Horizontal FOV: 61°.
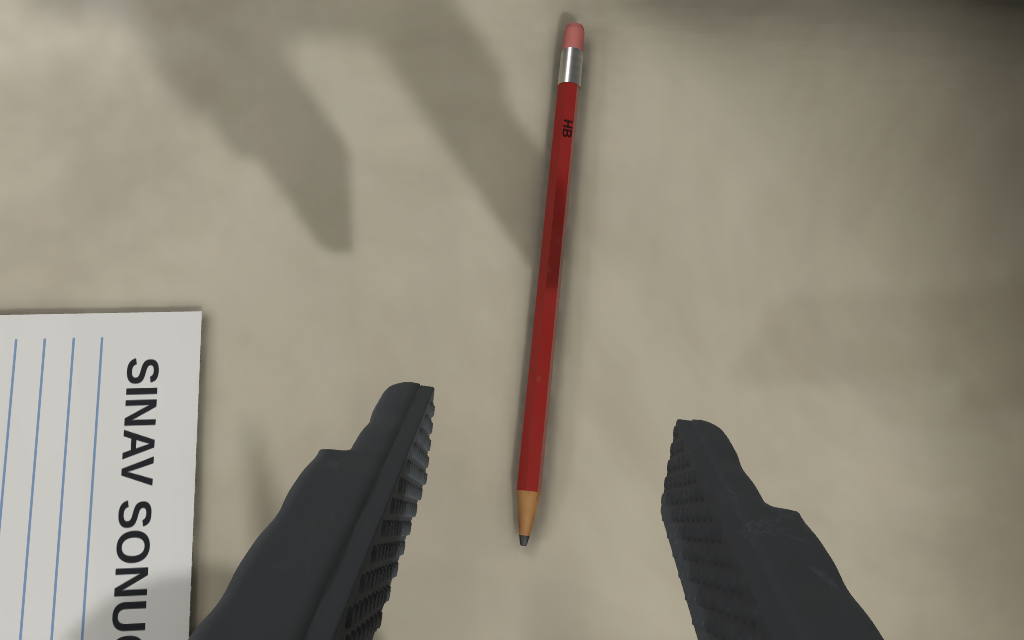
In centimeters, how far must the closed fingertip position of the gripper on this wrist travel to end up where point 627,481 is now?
7.6

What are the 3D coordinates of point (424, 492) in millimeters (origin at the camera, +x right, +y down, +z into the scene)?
(-27, 53, 267)

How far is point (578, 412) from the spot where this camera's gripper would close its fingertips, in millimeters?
72

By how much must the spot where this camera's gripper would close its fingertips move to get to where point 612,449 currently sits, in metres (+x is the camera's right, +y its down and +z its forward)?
(0.023, 0.010, 0.069)

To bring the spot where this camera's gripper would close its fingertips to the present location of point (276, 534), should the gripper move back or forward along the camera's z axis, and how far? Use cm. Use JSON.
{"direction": "back", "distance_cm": 8.0}

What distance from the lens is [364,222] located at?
28.5 cm

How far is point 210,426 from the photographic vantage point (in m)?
0.266

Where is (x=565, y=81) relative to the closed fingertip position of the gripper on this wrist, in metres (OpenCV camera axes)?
(0.009, -0.111, 0.089)

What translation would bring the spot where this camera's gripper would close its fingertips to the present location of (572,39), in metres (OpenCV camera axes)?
(0.012, -0.126, 0.093)

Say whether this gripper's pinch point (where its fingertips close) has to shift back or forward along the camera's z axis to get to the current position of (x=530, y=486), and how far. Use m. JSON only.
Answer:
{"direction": "forward", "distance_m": 0.058}

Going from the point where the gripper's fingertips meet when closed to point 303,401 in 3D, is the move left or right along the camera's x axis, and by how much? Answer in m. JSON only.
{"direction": "left", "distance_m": 0.073}

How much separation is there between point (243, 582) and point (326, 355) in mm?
164

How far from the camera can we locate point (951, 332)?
0.294 meters

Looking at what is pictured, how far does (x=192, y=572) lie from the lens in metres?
0.256

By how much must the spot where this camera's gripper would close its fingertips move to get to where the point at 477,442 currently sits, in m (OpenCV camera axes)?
(-0.019, 0.008, 0.066)

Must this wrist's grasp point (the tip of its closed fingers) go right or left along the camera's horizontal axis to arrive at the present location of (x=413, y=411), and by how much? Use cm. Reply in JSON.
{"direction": "left", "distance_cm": 2.9}

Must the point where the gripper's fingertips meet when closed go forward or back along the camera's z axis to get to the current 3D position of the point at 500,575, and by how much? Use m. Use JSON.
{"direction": "forward", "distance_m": 0.058}

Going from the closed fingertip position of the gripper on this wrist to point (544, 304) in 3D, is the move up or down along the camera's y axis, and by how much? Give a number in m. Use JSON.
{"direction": "up", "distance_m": 0.035}

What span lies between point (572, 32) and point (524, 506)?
0.159m
